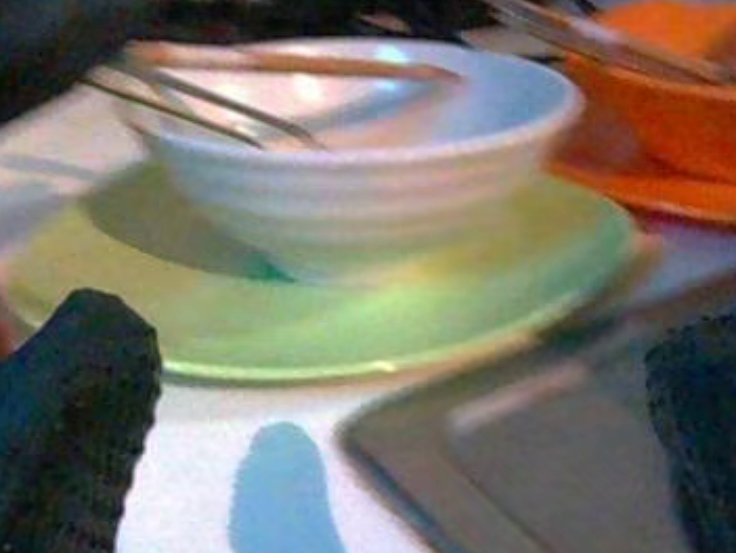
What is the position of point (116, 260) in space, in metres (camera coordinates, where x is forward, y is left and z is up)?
(0.319, 0.096, 0.006)

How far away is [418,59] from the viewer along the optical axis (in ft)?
1.182

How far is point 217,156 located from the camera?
0.252 metres

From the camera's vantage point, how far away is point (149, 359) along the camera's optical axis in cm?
9.7

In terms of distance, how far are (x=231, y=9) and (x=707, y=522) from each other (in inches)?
23.69

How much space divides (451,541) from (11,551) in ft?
0.500

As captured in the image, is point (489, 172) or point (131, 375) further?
point (489, 172)

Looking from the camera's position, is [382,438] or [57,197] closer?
[382,438]

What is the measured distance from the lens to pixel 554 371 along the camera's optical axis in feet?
0.859

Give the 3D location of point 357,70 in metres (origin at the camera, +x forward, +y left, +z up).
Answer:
(0.361, 0.005, 0.089)

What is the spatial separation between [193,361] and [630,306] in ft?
0.493

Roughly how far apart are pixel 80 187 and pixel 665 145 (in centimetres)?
27.8

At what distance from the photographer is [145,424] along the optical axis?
3.76 inches

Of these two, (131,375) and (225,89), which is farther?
(225,89)

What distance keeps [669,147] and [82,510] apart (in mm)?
346

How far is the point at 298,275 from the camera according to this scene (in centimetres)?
29.6

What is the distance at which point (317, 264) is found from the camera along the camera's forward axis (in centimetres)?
28.6

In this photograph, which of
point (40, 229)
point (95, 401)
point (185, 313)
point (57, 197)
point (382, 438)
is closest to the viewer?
point (95, 401)

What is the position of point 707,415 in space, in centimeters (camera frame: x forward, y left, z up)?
(9.1, -3.6, -1.5)

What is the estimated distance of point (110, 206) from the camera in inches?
14.34

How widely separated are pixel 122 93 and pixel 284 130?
65 mm

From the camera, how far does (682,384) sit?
0.313 ft

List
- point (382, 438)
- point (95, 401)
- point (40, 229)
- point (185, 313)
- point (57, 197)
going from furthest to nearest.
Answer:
point (57, 197) > point (40, 229) > point (185, 313) > point (382, 438) > point (95, 401)
